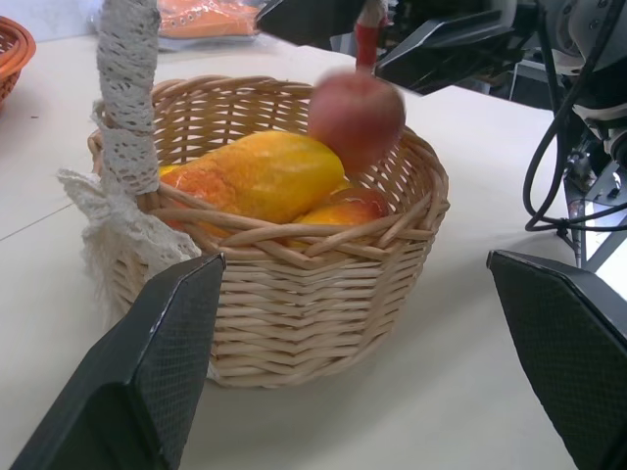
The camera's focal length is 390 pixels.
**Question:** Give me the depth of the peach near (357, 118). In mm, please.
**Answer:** 226 millimeters

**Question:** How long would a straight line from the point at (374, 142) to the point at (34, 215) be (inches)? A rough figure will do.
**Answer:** 10 inches

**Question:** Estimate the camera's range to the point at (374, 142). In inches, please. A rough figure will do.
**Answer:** 9 inches

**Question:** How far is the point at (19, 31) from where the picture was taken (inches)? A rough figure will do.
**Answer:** 16 inches

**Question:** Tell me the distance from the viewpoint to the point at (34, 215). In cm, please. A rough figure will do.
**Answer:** 28 centimeters

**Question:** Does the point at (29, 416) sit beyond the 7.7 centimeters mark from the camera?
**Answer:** yes

